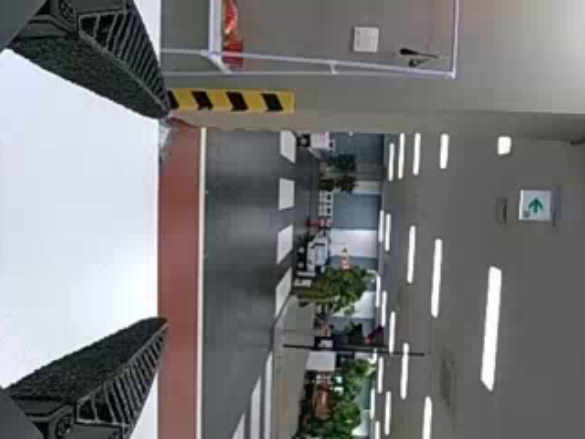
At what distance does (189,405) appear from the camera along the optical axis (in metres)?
3.034

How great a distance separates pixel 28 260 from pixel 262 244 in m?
5.117

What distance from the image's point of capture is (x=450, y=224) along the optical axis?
5661 millimetres

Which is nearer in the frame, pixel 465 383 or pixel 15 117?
pixel 15 117

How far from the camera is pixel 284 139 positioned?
707.7cm

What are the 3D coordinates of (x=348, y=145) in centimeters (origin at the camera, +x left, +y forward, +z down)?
(-146.8, 1020.9, -192.6)

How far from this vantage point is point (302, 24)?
2.044 metres

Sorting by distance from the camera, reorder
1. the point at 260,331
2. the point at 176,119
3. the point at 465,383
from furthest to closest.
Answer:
1. the point at 260,331
2. the point at 465,383
3. the point at 176,119

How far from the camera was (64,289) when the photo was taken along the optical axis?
0.423m

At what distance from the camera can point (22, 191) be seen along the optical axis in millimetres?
368

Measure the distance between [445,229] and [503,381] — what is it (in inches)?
108.63

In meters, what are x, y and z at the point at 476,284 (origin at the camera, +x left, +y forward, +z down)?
(-2.154, 4.465, 0.761)

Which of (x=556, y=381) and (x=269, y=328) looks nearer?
(x=556, y=381)

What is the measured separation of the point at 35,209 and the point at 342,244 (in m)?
9.760

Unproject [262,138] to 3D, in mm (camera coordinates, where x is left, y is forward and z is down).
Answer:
(381, 5237, -1067)

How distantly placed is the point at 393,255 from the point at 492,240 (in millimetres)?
4907

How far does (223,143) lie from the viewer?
3679 mm

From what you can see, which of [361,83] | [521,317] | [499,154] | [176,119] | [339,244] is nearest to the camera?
[361,83]

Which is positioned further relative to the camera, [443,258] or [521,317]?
[443,258]

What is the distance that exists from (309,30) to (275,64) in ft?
0.849

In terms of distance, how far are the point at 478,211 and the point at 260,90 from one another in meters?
3.436

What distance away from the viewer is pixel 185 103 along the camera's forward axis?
2.181m

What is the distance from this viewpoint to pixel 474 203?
15.337ft
